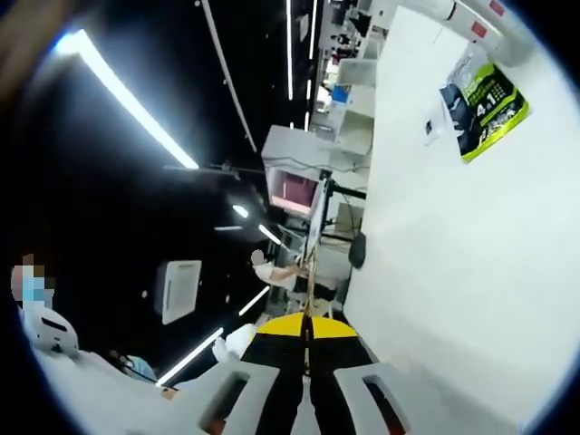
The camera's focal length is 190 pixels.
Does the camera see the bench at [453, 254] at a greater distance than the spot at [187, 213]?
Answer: no
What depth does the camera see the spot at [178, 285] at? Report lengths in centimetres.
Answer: Somewhere near 224 centimetres.
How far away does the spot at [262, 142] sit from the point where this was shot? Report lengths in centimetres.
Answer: 458 centimetres.
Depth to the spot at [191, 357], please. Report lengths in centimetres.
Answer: Roughly 257 centimetres from the viewpoint.
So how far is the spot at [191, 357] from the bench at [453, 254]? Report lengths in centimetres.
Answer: 413 centimetres or so.
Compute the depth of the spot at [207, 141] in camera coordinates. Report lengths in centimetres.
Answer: Close to 261 centimetres.
